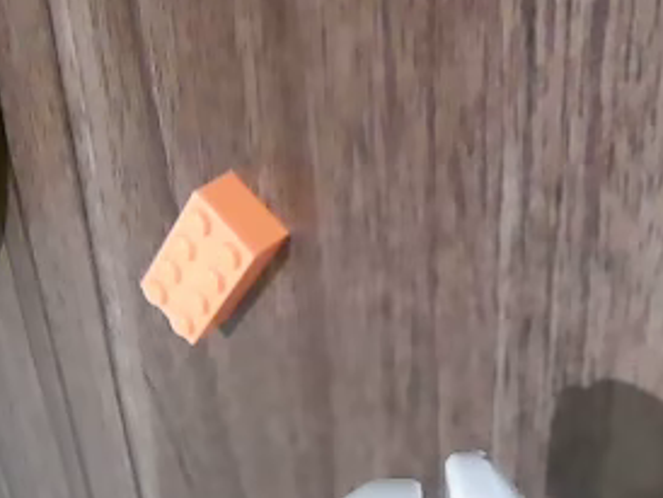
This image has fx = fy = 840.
Range to the point at x=565, y=446? Reply in plain English. -> About 14.2cm.
The point at x=1, y=68 is how far from the camera? Reply in plain English. -> 19.9cm or so.
Given 20cm, is the point at x=277, y=8 nearer the camera than that? Yes or no? -> yes
Distance of the point at x=543, y=155 from the lens? Reply in plain English. -> About 12.2cm.
camera to the point at x=453, y=93 distance pls
Reply in plain English. -> The depth is 12.6cm.
If I'm looking through this camera, how far away is the point at x=18, y=453? Reply in plain English. -> I'd say 28.9cm.
The point at x=1, y=68 is how far from the point at x=543, y=155? Reply in plain English. -> They're about 13.7cm apart.
